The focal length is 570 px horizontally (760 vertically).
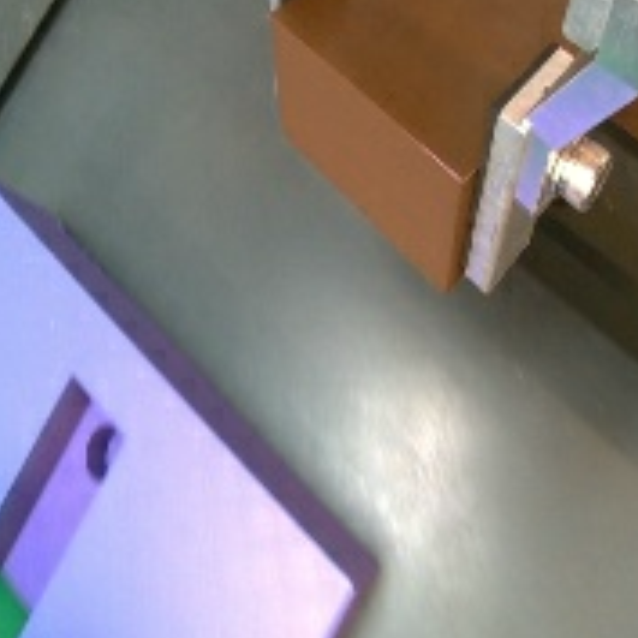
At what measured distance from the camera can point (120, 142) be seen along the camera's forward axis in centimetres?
32.1

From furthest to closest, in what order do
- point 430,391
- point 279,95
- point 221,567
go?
point 430,391, point 221,567, point 279,95

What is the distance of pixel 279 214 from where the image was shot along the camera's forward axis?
0.29m

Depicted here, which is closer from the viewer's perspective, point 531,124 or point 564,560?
point 531,124

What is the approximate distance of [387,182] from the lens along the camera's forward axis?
0.14m

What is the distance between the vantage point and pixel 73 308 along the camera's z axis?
0.25 m

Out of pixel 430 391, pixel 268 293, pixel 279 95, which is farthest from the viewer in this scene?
pixel 268 293

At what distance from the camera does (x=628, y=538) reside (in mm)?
224

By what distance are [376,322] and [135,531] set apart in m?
0.12

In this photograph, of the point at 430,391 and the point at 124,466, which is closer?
the point at 124,466

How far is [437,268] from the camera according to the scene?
13.5 centimetres

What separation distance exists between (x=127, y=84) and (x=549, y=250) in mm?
244

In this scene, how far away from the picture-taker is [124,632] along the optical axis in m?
0.22

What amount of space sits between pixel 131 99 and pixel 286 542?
21.6 centimetres

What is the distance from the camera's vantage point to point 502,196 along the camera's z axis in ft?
0.37

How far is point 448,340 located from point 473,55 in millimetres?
135

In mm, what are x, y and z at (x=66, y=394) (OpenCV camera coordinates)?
(-106, 23, 246)

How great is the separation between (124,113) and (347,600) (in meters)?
0.24

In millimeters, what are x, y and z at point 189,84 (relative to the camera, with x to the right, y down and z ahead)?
(-72, -99, 315)

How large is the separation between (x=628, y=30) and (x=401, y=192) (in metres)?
0.06

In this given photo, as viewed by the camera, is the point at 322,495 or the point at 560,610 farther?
the point at 322,495

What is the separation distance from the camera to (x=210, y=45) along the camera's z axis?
0.32 meters

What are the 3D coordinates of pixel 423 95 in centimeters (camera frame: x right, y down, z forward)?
(2.4, -3.9, 12.8)
